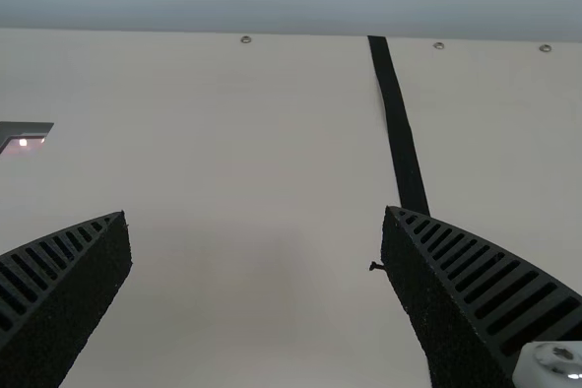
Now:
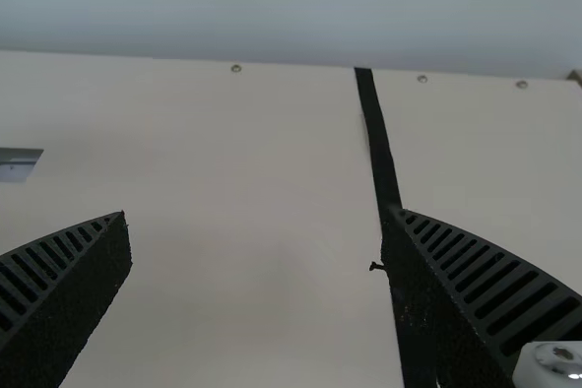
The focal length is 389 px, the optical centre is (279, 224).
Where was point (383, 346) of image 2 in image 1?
[403, 313]
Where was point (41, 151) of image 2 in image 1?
[51, 124]
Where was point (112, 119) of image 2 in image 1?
[121, 92]
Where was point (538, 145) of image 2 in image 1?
[562, 110]
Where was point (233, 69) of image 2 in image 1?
[243, 40]
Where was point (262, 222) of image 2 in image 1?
[276, 191]
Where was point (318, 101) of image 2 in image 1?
[331, 71]
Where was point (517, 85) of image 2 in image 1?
[540, 49]
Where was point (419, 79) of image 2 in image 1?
[435, 46]
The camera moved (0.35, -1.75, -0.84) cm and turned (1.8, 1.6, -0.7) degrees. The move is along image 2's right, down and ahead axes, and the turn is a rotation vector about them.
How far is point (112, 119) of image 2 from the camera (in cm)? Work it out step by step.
In image 1: (121, 92)
Lens distortion: small
Corrected for the turn = (121, 92) rotated by (-1.8, -1.6, 0.7) degrees = (111, 102)
Shift in y = 102 - 119 = -17 px
Pixels from centre = 102 - 224 = -122 px
Depth = (focal length * move down - pixels from centre * move ahead) / shift = (389 * (-1.75) - (-122) * (-0.84)) / (-17) = (-680.75 - 102.48) / (-17) = -783.23 / (-17) = 46.1 cm
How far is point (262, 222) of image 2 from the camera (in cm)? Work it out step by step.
In image 1: (276, 191)
Lens distortion: small
Corrected for the turn = (276, 191) rotated by (-1.8, -1.6, 0.7) degrees = (265, 203)
Shift in y = 203 - 222 = -19 px
Pixels from centre = 203 - 224 = -21 px
Depth = (focal length * move down - pixels from centre * move ahead) / shift = (389 * (-1.75) - (-21) * (-0.84)) / (-19) = (-680.75 - 17.64) / (-19) = -698.39 / (-19) = 36.8 cm
